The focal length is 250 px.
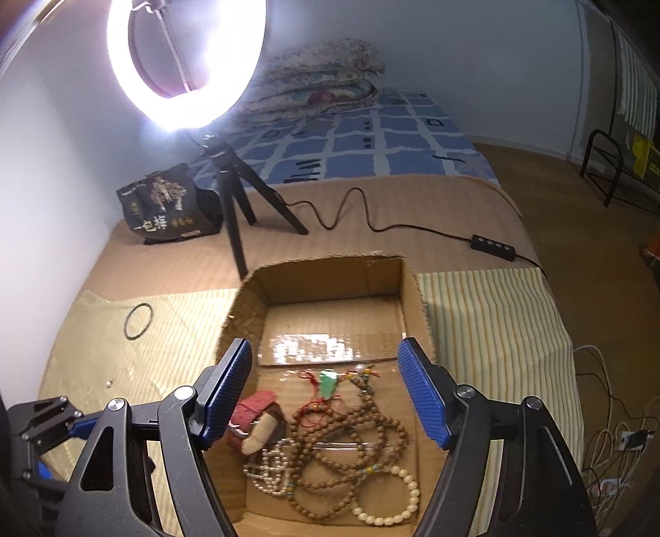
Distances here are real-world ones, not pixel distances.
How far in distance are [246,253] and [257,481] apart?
1.039 ft

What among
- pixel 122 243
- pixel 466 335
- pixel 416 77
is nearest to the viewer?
pixel 466 335

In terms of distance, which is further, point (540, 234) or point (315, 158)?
point (540, 234)

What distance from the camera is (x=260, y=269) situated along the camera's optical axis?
258 mm

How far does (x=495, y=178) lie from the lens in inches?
16.50

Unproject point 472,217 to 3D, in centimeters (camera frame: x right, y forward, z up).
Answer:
(23.2, 34.4, 9.0)

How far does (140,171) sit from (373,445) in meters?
0.94

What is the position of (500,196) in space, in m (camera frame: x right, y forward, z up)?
(0.321, 0.368, 0.142)

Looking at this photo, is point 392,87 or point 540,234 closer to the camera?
point 540,234

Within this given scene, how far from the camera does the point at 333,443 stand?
0.19 m

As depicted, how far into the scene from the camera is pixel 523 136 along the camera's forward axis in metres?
1.06

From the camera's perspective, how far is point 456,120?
1.14m

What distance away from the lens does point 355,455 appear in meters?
0.18

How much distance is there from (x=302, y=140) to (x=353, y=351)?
2.226 ft

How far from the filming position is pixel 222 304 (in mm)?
319

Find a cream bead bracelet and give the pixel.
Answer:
(390, 496)

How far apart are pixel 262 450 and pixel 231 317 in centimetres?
13.0

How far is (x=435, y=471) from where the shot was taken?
0.12m
